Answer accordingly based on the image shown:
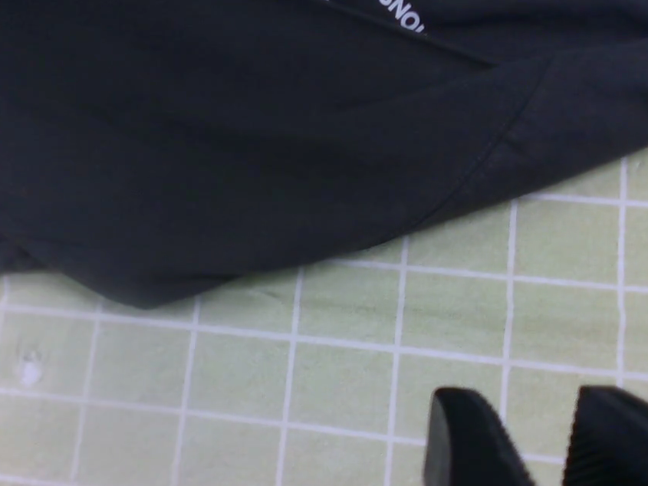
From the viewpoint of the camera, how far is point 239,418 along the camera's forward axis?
1.056ft

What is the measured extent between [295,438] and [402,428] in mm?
49

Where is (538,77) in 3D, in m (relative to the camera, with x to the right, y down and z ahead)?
(0.102, -0.079, 0.344)

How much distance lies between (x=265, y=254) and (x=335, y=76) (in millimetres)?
96

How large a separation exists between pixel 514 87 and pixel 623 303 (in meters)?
0.11

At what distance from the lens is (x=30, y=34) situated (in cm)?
35.9

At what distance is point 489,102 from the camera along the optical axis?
13.51 inches

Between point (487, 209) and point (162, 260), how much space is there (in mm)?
158

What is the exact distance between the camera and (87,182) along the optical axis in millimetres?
343

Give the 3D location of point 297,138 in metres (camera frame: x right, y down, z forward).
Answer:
(-0.013, -0.052, 0.343)

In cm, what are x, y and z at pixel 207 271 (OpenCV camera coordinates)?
(-5.6, 1.4, 33.1)

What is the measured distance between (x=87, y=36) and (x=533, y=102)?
226 mm

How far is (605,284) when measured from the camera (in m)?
0.33

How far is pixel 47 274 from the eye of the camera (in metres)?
0.34

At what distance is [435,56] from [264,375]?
0.18 meters

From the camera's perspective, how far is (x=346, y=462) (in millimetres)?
318

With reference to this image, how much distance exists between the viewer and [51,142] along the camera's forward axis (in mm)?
348

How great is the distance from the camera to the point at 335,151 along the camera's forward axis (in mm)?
341
